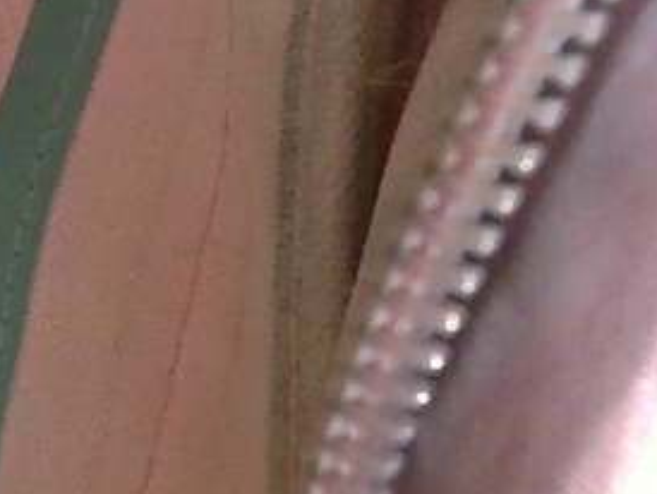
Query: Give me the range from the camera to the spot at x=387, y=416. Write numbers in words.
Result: Sixty-eight millimetres.
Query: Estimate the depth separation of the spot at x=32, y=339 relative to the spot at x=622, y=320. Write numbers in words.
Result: One hundred eighteen millimetres.
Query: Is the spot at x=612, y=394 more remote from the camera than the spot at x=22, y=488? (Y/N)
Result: N.
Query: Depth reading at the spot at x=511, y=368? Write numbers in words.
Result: Seventy millimetres.
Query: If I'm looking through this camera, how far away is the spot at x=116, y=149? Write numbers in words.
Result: One hundred ninety-seven millimetres.
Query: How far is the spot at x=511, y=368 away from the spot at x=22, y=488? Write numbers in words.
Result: One hundred forty millimetres.
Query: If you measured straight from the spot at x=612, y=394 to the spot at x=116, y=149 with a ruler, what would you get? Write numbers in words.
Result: One hundred forty-five millimetres.
